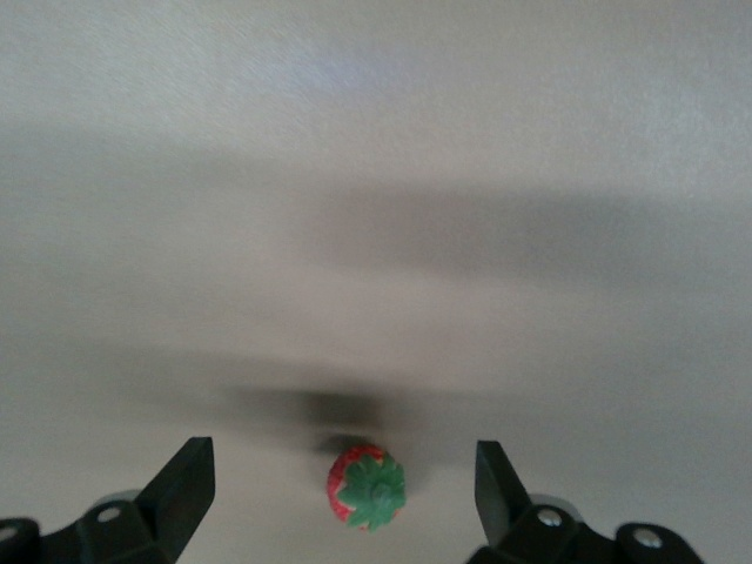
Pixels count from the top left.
Is the gripper's aim off the berry located at x=366, y=485 by no more than 8 mm? Answer yes or no. No
Estimate the camera's range to the berry located at x=366, y=485. Measure in mm. Roughly is fine. 174 mm
